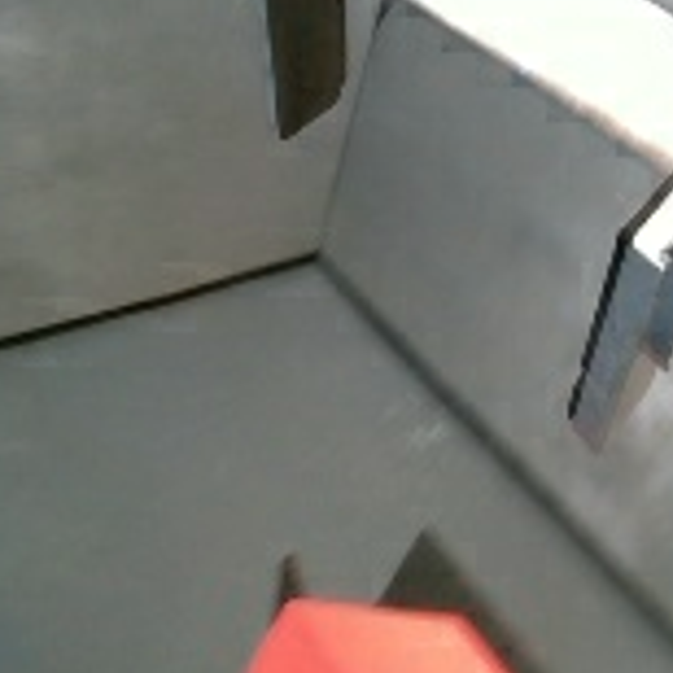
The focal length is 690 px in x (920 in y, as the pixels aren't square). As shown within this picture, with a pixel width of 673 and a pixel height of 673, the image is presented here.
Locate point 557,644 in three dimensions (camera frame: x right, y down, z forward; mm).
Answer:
(127, 133, 380)

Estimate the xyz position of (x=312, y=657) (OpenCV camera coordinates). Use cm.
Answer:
(-0.7, 7.6, 21.4)

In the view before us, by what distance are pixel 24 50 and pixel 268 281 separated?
210 mm

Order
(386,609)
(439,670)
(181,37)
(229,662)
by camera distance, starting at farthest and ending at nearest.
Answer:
1. (181,37)
2. (386,609)
3. (229,662)
4. (439,670)

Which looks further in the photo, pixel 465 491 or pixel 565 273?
pixel 565 273

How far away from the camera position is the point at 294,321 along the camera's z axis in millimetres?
543

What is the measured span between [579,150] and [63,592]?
0.42m

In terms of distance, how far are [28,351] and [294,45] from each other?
1.229ft

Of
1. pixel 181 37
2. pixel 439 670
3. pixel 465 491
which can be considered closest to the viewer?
pixel 439 670

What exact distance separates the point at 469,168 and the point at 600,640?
11.78 inches

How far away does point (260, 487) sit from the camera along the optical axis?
1.372ft

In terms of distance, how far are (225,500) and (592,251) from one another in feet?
0.96

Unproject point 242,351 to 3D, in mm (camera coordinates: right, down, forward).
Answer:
(-67, 9, 504)

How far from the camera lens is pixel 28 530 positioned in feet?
1.20

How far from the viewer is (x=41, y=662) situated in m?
0.32

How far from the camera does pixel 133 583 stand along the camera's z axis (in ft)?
1.17

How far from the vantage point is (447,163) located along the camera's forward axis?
1.877 feet

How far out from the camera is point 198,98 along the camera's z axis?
0.55 m

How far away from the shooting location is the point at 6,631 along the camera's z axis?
32.7 cm

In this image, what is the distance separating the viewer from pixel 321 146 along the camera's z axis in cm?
61.2

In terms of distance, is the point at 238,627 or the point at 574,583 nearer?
the point at 238,627

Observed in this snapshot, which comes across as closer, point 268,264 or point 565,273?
point 565,273

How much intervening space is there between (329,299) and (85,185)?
0.20 meters
